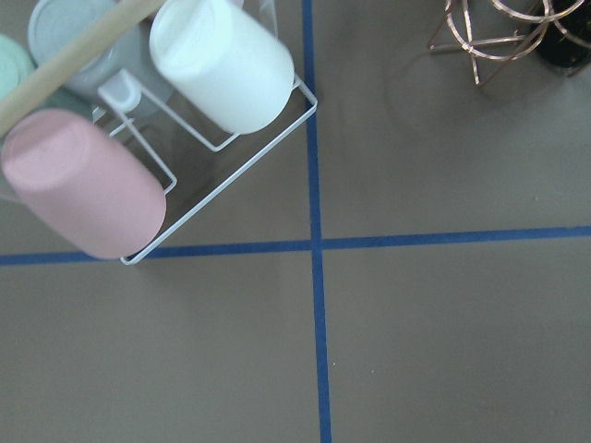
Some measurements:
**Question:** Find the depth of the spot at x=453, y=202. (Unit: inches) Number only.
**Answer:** 15.7

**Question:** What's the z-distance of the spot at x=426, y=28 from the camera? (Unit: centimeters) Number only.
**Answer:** 41.5

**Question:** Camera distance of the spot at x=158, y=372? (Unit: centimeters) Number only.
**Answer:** 38.6

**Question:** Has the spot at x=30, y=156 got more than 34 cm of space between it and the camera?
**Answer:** No.

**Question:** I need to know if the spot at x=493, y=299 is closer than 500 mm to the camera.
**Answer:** Yes.

